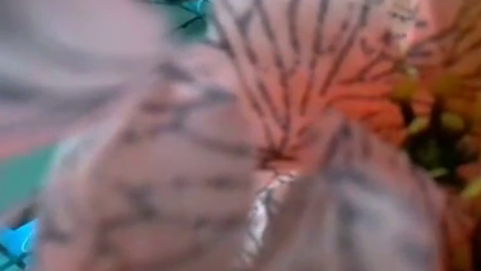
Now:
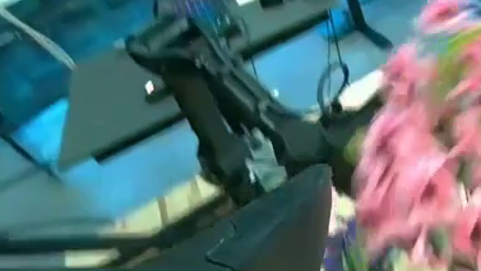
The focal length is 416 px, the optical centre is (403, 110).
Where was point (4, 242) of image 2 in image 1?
out of view
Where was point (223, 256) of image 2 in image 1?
on the gripper
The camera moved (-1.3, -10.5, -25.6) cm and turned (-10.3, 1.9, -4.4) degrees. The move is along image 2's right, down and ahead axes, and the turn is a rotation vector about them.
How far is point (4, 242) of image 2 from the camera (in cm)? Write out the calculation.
In image 1: out of view, so can't triangulate
Depth ≈ 60.3 cm
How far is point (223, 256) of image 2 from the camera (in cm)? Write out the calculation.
In image 1: it moves with the camera, so can't triangulate
Depth ≈ 6.0 cm
